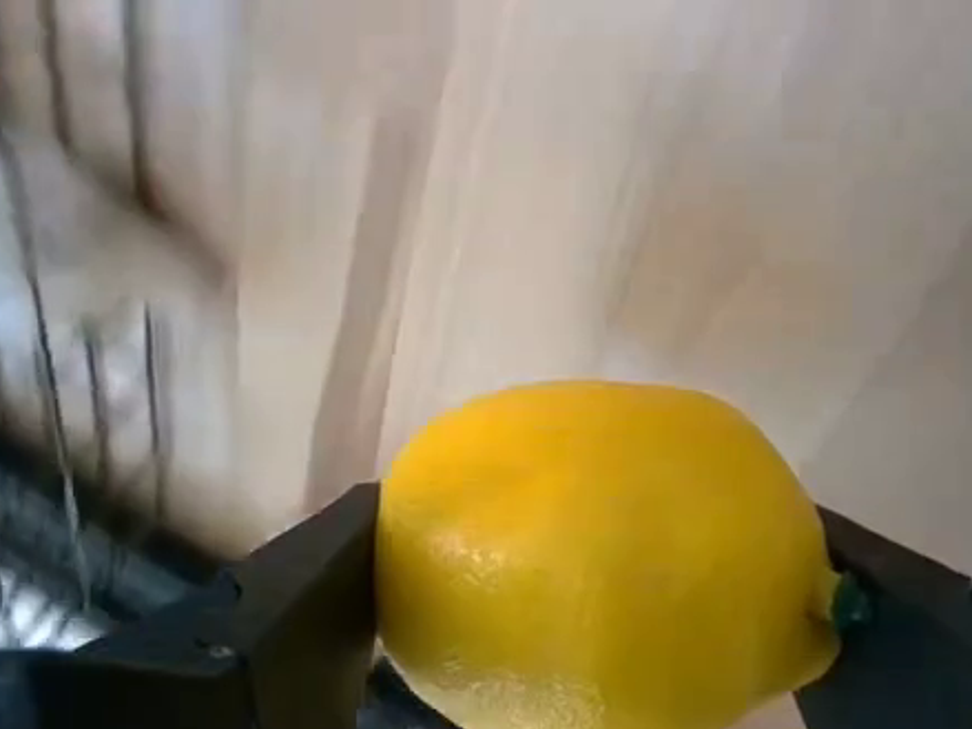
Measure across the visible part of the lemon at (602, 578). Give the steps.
True size ≈ 5.3 cm
Opposite edges: (377, 578), (838, 578)
Size in the image = 838 - 377 = 461 px
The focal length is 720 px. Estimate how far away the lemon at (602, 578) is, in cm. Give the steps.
Distance from the camera = focal length × true size / size in the image = 720 × 5.3 / 461 = 8.3 cm
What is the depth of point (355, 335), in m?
0.17
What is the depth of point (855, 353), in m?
0.13
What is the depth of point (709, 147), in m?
0.12
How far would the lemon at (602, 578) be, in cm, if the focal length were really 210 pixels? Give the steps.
Distance from the camera = focal length × true size / size in the image = 210 × 5.3 / 461 = 2.4 cm
